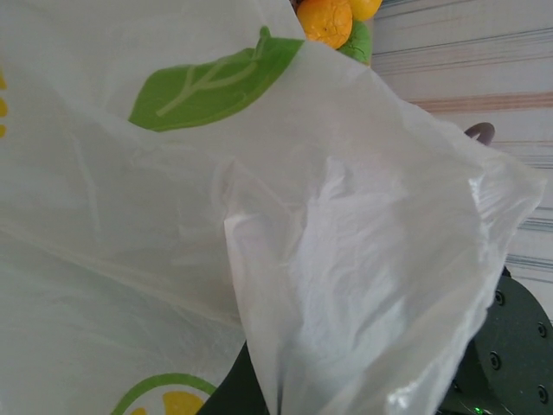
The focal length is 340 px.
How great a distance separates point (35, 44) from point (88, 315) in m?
0.17

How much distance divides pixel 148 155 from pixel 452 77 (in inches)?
25.47

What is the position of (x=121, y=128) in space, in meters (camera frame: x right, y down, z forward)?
(-0.107, -0.054, 0.230)

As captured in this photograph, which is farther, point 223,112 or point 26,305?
point 223,112

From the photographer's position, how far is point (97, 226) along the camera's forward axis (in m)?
0.22

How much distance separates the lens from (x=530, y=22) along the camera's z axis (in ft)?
1.92

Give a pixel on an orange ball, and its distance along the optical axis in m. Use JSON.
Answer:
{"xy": [324, 19], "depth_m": 0.383}

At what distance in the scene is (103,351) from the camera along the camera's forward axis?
0.725 ft

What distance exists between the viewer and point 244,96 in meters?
0.26

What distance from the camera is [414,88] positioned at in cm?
70.0

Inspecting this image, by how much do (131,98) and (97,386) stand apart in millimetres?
195

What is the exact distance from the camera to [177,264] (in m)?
0.24

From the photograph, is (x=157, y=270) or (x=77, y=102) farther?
(x=157, y=270)

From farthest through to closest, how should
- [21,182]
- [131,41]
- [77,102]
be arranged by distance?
1. [131,41]
2. [77,102]
3. [21,182]

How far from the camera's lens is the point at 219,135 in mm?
251

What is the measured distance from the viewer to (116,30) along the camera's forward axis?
0.23 metres

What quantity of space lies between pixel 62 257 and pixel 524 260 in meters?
0.75

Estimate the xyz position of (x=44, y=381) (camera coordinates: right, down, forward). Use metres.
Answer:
(-0.136, 0.102, 0.195)
